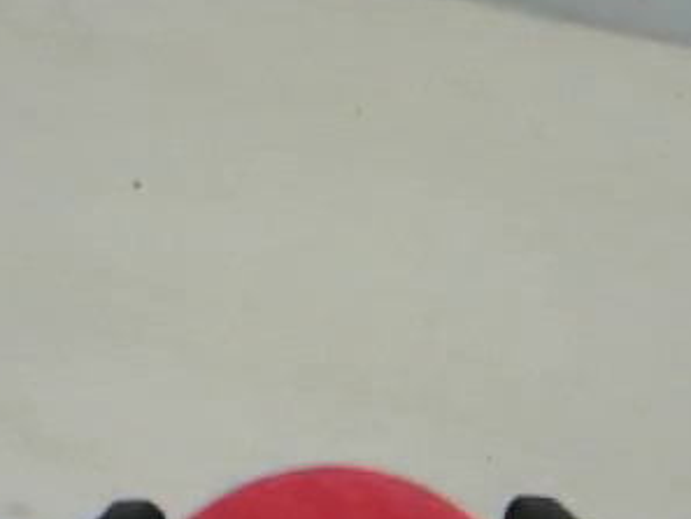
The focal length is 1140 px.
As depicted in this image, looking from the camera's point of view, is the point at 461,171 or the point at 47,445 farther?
the point at 461,171

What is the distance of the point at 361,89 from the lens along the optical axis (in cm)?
34.0

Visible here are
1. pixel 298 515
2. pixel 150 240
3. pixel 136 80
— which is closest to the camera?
pixel 298 515

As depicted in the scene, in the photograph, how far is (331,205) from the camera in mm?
321

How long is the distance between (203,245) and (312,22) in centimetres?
8.3

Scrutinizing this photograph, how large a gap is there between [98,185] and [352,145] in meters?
0.073

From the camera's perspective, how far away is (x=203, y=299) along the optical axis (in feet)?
0.997

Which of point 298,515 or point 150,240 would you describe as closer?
point 298,515

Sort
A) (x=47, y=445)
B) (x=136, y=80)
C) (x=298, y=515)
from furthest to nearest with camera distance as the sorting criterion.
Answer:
(x=136, y=80), (x=47, y=445), (x=298, y=515)

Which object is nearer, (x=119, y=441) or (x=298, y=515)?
(x=298, y=515)

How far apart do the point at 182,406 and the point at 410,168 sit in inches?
3.77

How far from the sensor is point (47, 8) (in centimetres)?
34.5

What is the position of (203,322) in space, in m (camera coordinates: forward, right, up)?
(0.301, -0.038, -0.017)

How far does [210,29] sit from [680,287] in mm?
155

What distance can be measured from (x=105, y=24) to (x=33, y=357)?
10.9 cm

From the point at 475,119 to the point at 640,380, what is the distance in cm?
8.9

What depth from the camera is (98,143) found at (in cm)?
32.4

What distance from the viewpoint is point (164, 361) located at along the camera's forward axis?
0.966 ft

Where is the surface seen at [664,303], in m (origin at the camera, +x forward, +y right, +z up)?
(0.315, 0.086, -0.012)

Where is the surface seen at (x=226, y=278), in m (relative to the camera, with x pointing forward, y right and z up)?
(0.308, -0.032, -0.005)

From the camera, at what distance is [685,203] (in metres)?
0.331

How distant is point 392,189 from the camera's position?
325 millimetres

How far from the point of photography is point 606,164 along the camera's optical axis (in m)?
0.335
